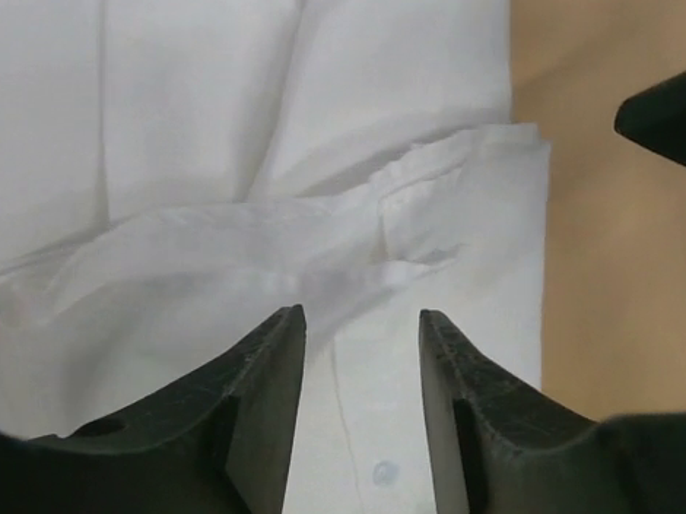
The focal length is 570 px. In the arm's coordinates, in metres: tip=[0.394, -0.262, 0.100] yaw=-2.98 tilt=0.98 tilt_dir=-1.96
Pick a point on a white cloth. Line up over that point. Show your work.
White cloth: pixel (136, 66)
Spot straight below the gripper: (236, 283)
Error right in the image ~ -0.030 m
Error up in the image ~ 0.076 m
Image right, in the arm's axes = (cos(yaw), sin(yaw)) = (cos(-2.98), sin(-2.98)) = (-0.987, -0.161)
Image up, in the arm's axes = (-sin(yaw), cos(yaw)) = (0.161, -0.987)
Move = error right * image right + error up * image up = -0.030 * (-0.987, -0.161) + 0.076 * (0.161, -0.987) = (0.042, -0.070) m
Target = tip + move = (0.394, -0.262) + (0.042, -0.070) = (0.436, -0.332) m
Distance to move = sqrt(0.042**2 + (-0.070)**2) = 0.082 m
Already lined up (within 0.02 m)? 0.082 >= 0.02, so no
